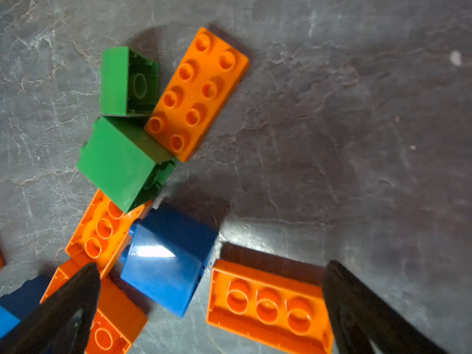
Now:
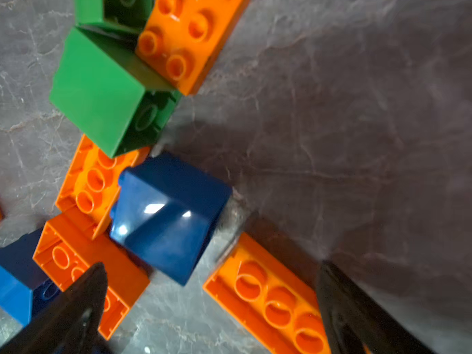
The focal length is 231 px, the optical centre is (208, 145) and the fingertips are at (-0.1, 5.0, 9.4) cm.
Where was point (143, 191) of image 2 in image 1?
[149, 239]
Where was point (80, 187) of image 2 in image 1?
[88, 234]
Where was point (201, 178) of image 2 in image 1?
[194, 225]
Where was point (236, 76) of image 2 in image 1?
[220, 147]
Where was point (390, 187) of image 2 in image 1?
[333, 231]
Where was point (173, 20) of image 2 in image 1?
[175, 110]
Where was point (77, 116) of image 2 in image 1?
[98, 179]
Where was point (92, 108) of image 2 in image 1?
[110, 173]
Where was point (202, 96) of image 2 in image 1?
[194, 161]
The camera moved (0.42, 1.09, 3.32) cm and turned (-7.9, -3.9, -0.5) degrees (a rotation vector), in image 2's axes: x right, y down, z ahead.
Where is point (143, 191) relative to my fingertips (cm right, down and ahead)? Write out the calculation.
Same point in image 1: (149, 239)
Lens distortion: small
Without the rotation = (149, 239) rotated by (7.9, 3.9, 0.5) degrees = (167, 202)
Disparity in x = 167 - 143 = 24 px
Pixels from centre = 167 - 208 = -41 px
Depth = (focal length * move right - pixels from centre * move ahead) / disparity = (231 * 0.42 - (-41) * 3.32) / 24 = (97.02 - (-136.12)) / 24 = 233.14 / 24 = 9.7 cm
Right of the camera = (x - centre x) * depth / focal length = (143 - 208) * 9.7 / 231 = -2.7 cm
Down from the camera = (y - centre y) * depth / focal length = (191 - 145) * 9.7 / 231 = 1.9 cm
From the fingertips = (right, down, depth) - fingertips = (-2.7, 1.9, 9.7) - (-0.1, 5.0, 9.4) = (-2.6, -3.1, 0.3) cm
If I closed now, would that point be between the fingertips? no
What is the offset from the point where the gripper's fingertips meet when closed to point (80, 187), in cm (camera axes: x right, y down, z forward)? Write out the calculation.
Same point in image 1: (88, 234)
Lens distortion: small
Without the rotation = (88, 234) rotated by (7.9, 3.9, 0.5) degrees = (111, 196)
Disparity in x = 111 - 80 = 31 px
Pixels from centre = 111 - 208 = -97 px
Depth = (focal length * move right - pixels from centre * move ahead) / disparity = (231 * 0.42 - (-97) * 3.32) / 31 = (97.02 - (-322.04)) / 31 = 419.06 / 31 = 13.5 cm
Right of the camera ~ -7.5 cm
Down from the camera ~ 2.3 cm
From the fingertips = (right, down, depth) - fingertips = (-7.5, 2.3, 13.5) - (-0.1, 5.0, 9.4) = (-7.4, -2.7, 4.1) cm
If I closed now, would that point be between the fingertips? no
